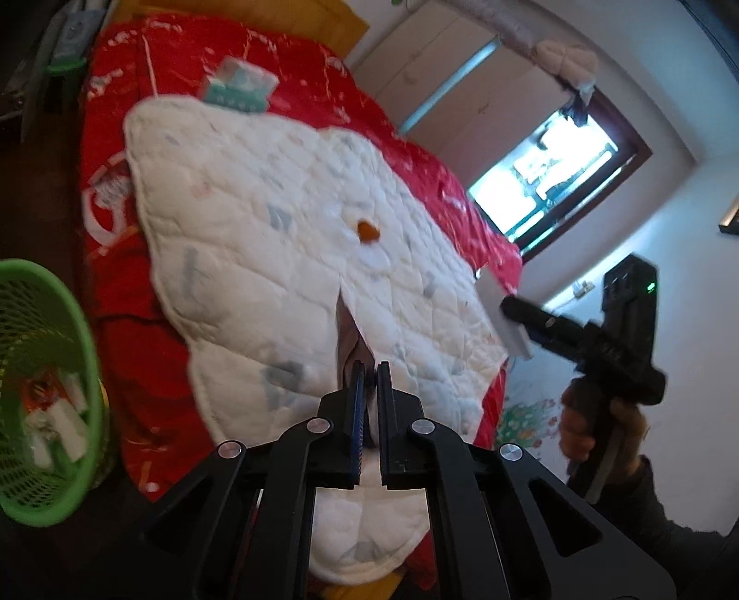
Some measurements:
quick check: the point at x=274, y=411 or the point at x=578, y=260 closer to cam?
point at x=274, y=411
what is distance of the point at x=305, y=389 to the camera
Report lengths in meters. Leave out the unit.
0.222
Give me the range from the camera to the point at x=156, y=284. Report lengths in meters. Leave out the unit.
0.201
